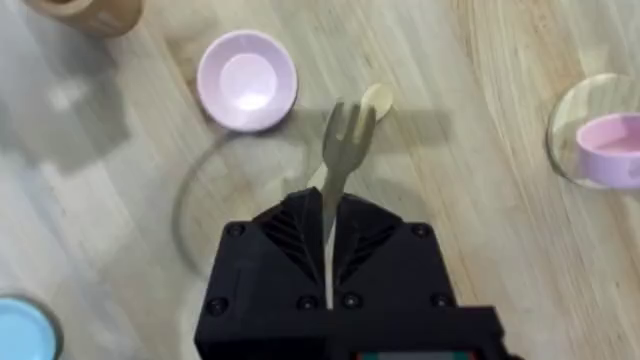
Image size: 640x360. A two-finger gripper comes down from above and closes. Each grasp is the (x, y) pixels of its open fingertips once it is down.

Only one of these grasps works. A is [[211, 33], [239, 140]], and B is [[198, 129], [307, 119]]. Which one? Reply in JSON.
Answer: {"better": "A", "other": "slips"}

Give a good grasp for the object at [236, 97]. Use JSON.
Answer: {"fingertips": [[211, 123], [286, 43]]}

